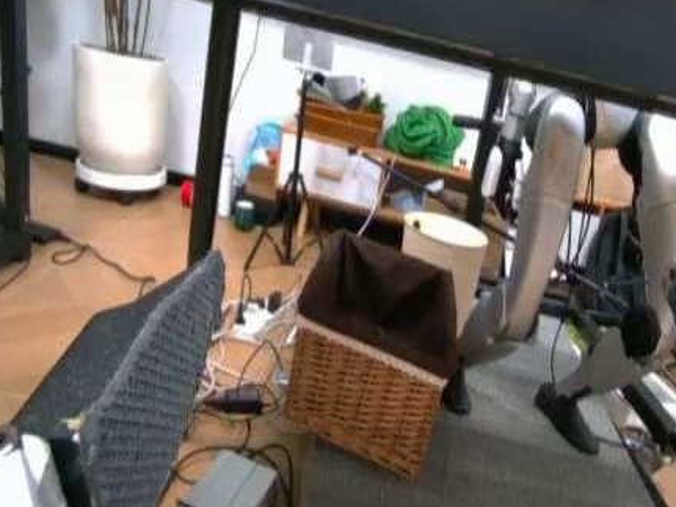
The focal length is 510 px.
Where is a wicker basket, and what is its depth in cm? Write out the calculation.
Location: (356, 396)
Opposite edges: (293, 367), (430, 430)
Size in pixels = sqrt((430 - 293)**2 + (430 - 367)**2) = 151 px
Real size ~ 28.6 cm
Depth = focal length * real size / size in pixels = 510 * 28.6 / 151 = 96.6 cm
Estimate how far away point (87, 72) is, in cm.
212.3
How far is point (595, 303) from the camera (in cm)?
209.6
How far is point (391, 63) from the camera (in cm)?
252.2
